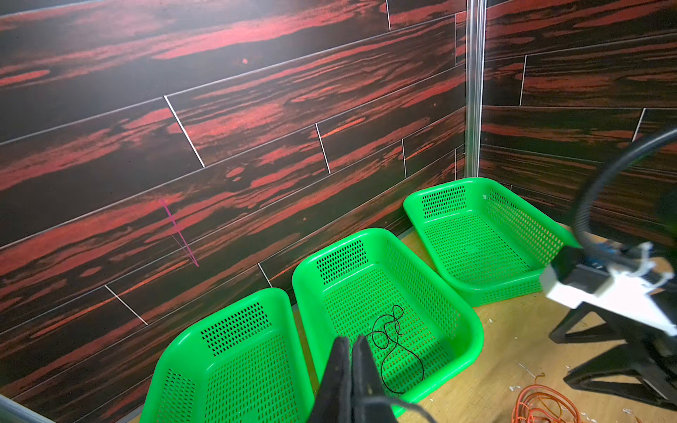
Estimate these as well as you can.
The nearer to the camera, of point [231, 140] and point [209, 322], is point [231, 140].
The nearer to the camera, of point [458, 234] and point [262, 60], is point [262, 60].
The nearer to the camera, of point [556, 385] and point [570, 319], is point [570, 319].
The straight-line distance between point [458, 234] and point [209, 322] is 26 in.
